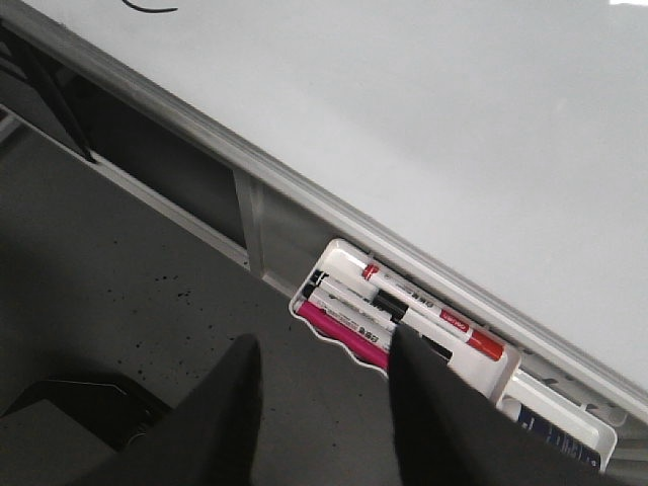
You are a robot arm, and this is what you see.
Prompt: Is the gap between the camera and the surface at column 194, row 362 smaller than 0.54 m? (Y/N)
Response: N

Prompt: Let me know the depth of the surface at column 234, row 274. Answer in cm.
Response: Approximately 119.0 cm.

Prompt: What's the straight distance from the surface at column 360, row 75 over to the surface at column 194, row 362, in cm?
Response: approx 96.1 cm

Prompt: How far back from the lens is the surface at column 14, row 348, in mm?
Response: Somewhere near 1080 mm.

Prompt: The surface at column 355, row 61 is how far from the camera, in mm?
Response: I'd say 279 mm.

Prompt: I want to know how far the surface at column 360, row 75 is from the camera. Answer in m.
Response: Looks like 0.281 m.

